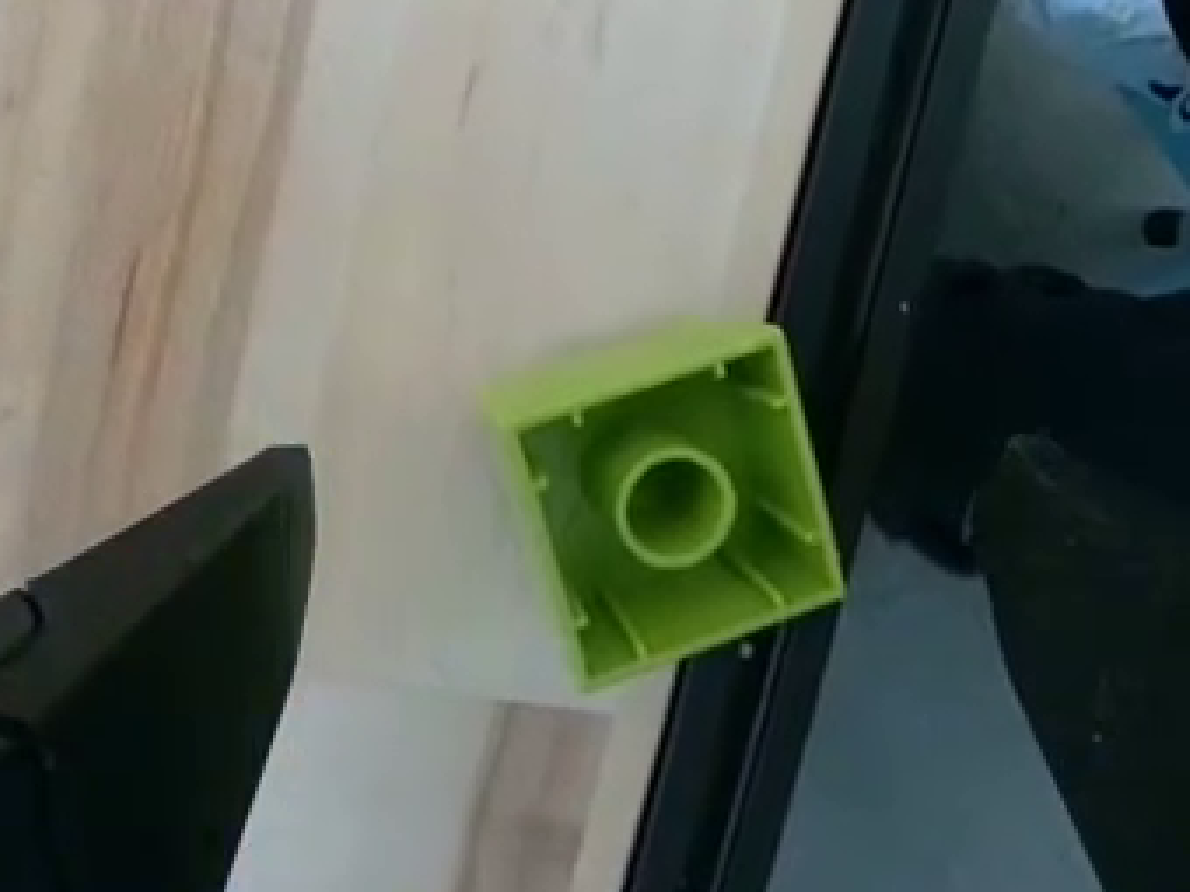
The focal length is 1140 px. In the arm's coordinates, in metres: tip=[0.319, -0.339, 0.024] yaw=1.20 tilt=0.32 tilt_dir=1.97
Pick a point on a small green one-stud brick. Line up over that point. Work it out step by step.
Small green one-stud brick: at (659, 466)
Going straight down, the gripper lands at: (602, 447)
Offset right in the picture: about 0.008 m
Offset up in the picture: about -0.003 m
Picture right, in the arm's axes = (cos(yaw), sin(yaw)) = (cos(1.20), sin(1.20)) = (0.362, 0.932)
Picture up, in the arm's axes = (-sin(yaw), cos(yaw)) = (-0.932, 0.362)
Move = offset right * picture right + offset up * picture up = 0.008 * (0.362, 0.932) + (-0.003) * (-0.932, 0.362) = (0.006, 0.006) m
Goal = tip + move = (0.319, -0.339) + (0.006, 0.006) = (0.325, -0.333) m
Distance to move = sqrt(0.006^2 + 0.006^2) = 0.008 m
Lined up before moving (within 0.02 m)? 0.008 < 0.02, so yes
